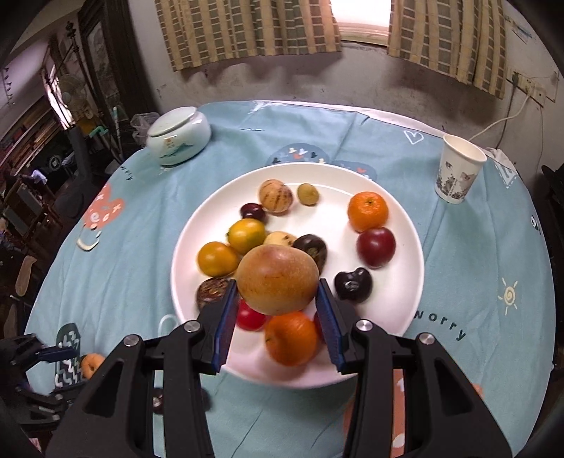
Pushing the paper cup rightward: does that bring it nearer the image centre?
no

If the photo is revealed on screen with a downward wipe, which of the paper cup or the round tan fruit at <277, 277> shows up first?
the paper cup

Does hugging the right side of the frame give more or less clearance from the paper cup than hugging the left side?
less

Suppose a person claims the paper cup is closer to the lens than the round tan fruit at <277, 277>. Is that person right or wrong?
wrong

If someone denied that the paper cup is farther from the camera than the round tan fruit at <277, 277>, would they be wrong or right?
wrong

